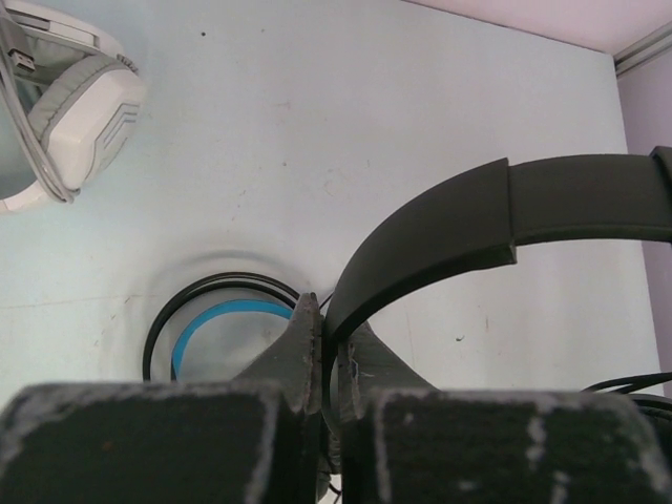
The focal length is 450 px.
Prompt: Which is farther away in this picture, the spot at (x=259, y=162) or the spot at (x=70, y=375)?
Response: spot at (x=259, y=162)

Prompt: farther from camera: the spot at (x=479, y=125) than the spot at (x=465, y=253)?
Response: yes

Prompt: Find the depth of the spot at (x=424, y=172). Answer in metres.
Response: 0.573

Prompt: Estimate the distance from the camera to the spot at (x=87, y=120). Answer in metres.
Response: 0.349

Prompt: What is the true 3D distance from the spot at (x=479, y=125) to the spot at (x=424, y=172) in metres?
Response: 0.122

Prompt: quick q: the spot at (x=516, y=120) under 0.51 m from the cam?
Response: no

